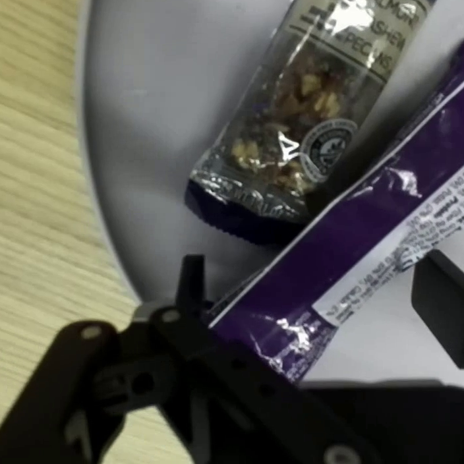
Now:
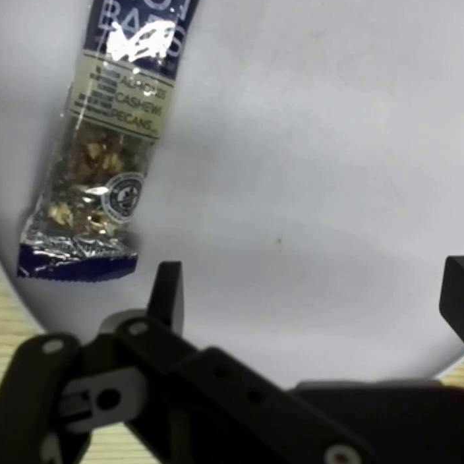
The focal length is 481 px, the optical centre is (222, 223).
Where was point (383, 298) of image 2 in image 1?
out of view
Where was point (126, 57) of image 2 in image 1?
out of view
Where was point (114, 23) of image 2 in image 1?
out of view
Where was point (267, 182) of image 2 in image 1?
hidden
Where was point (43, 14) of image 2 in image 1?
out of view
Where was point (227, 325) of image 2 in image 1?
hidden
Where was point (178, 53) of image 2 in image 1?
out of view
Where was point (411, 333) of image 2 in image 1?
out of view
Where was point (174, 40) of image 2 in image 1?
out of view
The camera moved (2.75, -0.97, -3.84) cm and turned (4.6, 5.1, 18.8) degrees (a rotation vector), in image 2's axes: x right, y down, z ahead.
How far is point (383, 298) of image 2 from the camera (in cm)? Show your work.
Match in image 1: out of view, so can't triangulate
Estimated depth ≈ 23.5 cm
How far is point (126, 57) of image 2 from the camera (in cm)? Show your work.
Match in image 1: out of view, so can't triangulate
Estimated depth ≈ 17.1 cm
